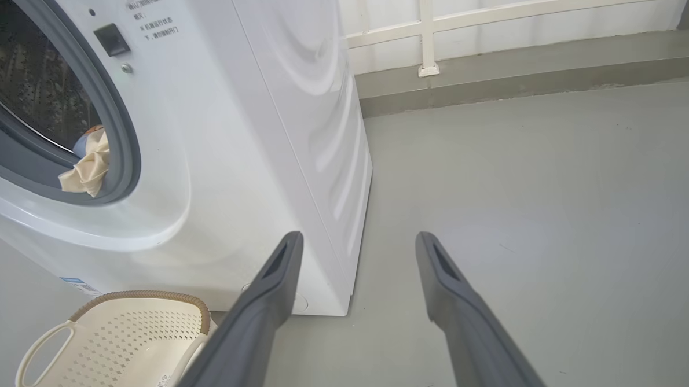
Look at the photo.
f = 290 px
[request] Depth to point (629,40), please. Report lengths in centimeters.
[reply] About 85.4 centimeters.
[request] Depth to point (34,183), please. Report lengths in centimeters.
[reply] About 38.0 centimeters.
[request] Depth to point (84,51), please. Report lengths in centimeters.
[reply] About 23.8 centimeters.
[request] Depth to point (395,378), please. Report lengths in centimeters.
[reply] About 39.4 centimeters.
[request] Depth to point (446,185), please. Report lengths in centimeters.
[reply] About 66.2 centimeters.
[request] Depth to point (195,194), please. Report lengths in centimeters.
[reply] About 31.3 centimeters.
